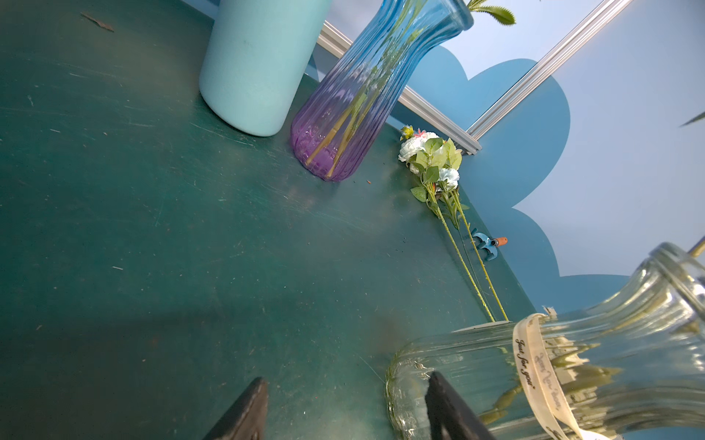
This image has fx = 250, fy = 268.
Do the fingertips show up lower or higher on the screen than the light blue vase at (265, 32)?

In the photo, the fingertips appear lower than the light blue vase at (265, 32).

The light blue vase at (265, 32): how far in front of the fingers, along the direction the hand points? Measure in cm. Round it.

Roughly 20 centimeters.

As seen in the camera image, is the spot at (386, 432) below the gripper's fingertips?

Yes.

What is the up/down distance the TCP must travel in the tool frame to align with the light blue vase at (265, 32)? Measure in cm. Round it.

Estimate: 14 centimeters up.

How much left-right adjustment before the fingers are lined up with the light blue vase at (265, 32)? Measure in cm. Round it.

7 centimeters left to line up with the light blue vase at (265, 32).

